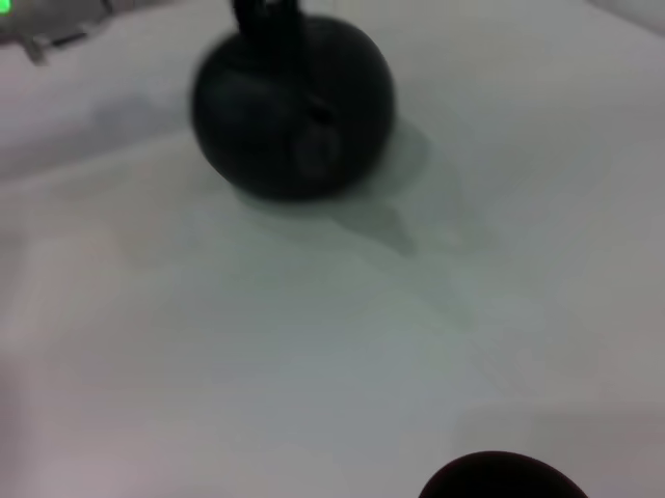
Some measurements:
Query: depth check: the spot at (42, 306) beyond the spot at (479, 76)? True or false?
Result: False.
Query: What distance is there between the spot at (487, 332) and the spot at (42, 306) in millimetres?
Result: 254 millimeters.
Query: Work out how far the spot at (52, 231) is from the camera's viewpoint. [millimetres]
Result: 427 millimeters.
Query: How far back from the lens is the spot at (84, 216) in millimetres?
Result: 435 millimeters.
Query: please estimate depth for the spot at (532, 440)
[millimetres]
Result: 261 millimeters.
